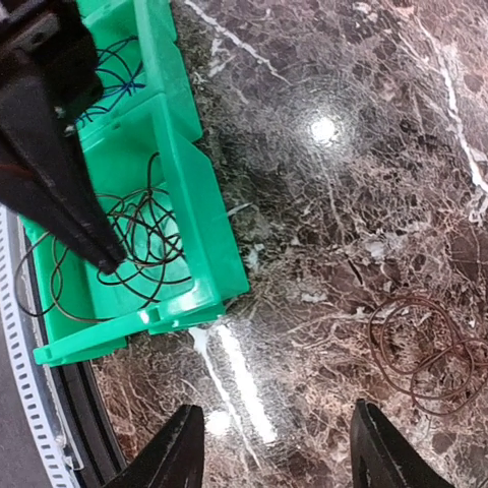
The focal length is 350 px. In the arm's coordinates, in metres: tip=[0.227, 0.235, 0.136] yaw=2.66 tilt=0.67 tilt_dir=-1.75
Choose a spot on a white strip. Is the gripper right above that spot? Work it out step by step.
White strip: pixel (49, 446)
Where the gripper would land: (322, 362)
Gap right in the picture: about -0.265 m
Gap up in the picture: about -0.115 m
Picture right, in the arm's axes = (cos(yaw), sin(yaw)) = (cos(2.66), sin(2.66)) = (-0.886, 0.463)
Picture up, in the arm's axes = (-sin(yaw), cos(yaw)) = (-0.463, -0.886)
Move = gap right * picture right + gap up * picture up = -0.265 * (-0.886, 0.463) + (-0.115) * (-0.463, -0.886) = (0.288, -0.021) m
New position = tip + move = (0.227, 0.235) + (0.288, -0.021) = (0.515, 0.214) m
Distance to move = sqrt(0.288^2 + (-0.021)^2) = 0.289 m
Lined up (within 0.02 m)? 0.289 >= 0.02, so no
